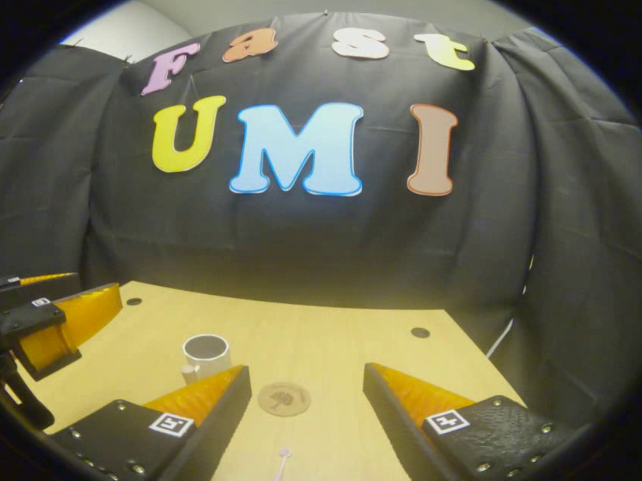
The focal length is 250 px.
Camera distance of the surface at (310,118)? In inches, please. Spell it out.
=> Twenty-five inches
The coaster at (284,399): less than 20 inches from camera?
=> Yes
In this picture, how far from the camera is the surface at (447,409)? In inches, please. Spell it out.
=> Three inches
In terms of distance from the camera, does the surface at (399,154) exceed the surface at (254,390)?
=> Yes
